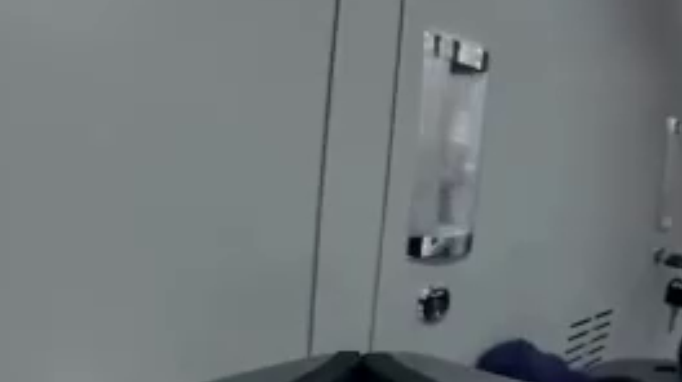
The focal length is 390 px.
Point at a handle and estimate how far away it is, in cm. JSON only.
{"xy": [445, 153], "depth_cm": 18.7}
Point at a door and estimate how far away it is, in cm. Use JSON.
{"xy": [86, 101], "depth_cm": 11.7}
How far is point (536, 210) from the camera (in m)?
0.22
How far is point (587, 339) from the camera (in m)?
0.28
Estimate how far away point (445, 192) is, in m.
0.19
